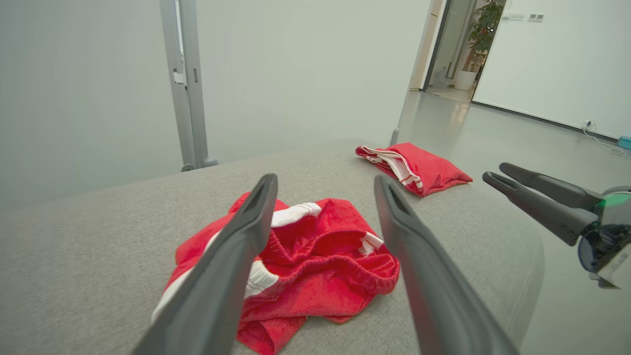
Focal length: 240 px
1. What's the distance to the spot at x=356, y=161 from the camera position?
roughly 53.1 cm
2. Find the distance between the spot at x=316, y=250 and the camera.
roughly 24.0 cm
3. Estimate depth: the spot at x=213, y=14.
roughly 59.5 cm
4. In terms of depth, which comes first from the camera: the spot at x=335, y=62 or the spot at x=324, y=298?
the spot at x=324, y=298
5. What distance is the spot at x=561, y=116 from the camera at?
roughly 227.6 cm
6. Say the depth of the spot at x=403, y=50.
roughly 106.5 cm
